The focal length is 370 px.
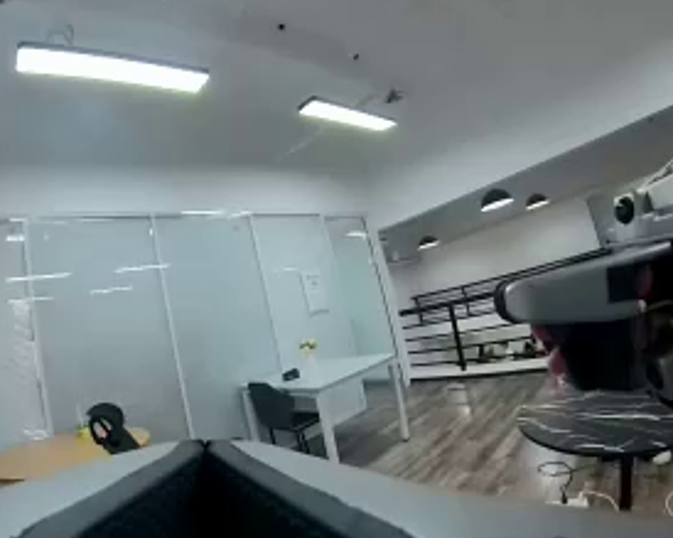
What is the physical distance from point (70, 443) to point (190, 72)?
2359 millimetres

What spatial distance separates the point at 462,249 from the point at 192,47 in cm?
447.7

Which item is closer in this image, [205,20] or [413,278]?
[205,20]

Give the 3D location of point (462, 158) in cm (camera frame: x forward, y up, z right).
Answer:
(455.0, 128.7, 154.8)

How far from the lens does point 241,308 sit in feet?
10.729

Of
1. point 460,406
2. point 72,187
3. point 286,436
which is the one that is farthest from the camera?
point 460,406

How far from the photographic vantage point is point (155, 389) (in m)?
2.500

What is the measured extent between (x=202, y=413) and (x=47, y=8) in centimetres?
327.7

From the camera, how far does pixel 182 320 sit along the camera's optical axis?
9.171ft

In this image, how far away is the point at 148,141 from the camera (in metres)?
2.908

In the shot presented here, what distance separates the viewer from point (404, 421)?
3083mm

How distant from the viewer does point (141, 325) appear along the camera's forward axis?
8.258 feet

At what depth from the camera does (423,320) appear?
210.64 inches

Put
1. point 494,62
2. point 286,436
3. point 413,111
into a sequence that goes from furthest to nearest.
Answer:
1. point 413,111
2. point 494,62
3. point 286,436

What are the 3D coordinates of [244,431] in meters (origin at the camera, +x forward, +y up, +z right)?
(3.015, -1.414, -0.725)

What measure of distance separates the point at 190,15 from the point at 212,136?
131.0 cm

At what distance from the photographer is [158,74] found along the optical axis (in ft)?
5.997

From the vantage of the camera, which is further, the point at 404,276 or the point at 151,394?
the point at 404,276

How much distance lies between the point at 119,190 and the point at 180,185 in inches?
23.38

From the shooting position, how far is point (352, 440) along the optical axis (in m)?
3.247

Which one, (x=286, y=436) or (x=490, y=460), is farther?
(x=286, y=436)

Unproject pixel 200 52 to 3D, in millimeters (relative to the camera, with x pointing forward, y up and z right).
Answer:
(2719, 1847, -1029)

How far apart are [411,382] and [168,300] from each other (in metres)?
3.466
